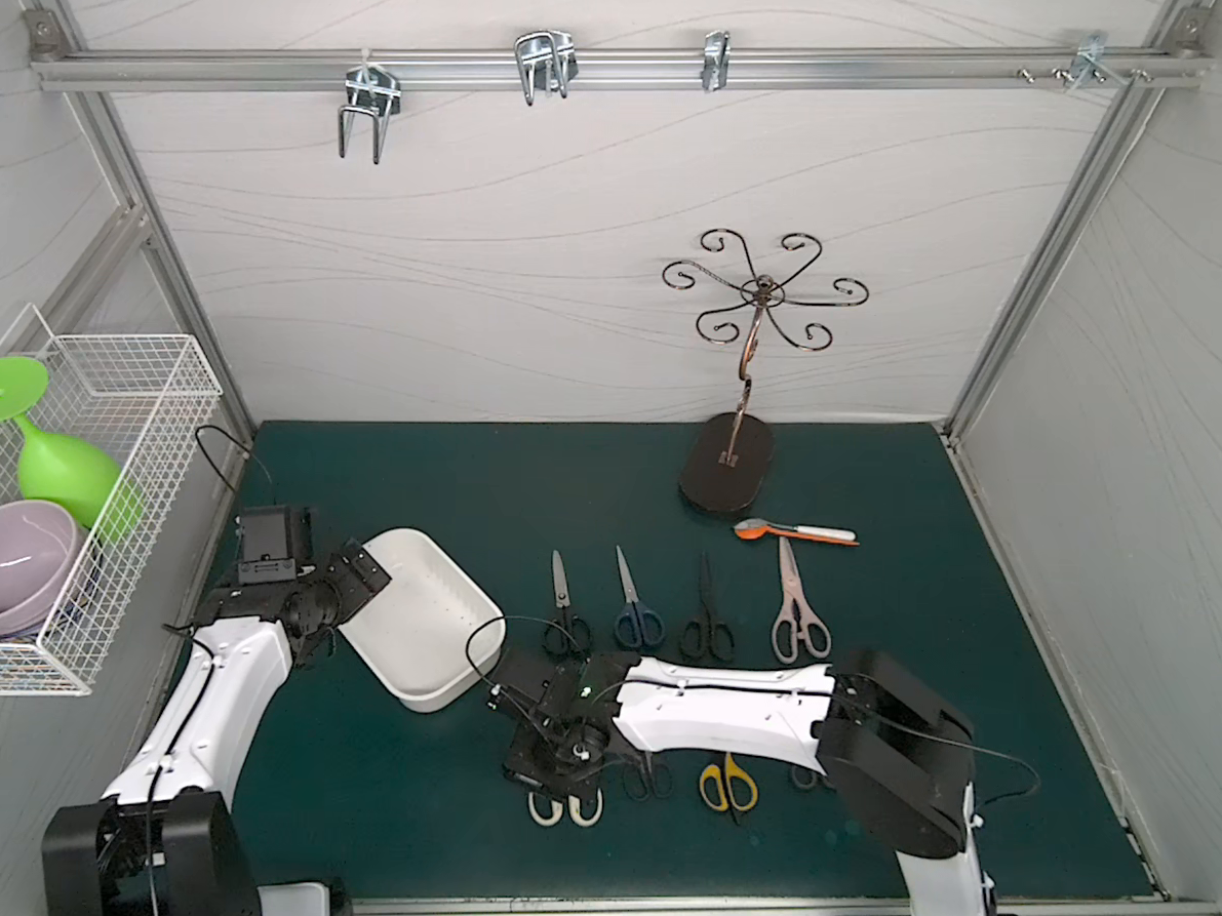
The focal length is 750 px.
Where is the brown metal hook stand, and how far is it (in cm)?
(715, 477), 117.0 cm
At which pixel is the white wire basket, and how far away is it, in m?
(55, 488), 0.647 m
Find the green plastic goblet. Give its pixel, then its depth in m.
(84, 485), 0.638 m
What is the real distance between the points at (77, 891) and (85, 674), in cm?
23.3
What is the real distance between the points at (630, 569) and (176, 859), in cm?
72.1
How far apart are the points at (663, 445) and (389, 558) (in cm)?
47.0
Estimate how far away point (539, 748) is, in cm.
75.5
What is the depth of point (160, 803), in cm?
43.6
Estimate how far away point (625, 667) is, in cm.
64.3
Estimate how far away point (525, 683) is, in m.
0.690
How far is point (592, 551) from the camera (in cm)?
108.1
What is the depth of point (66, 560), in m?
0.588
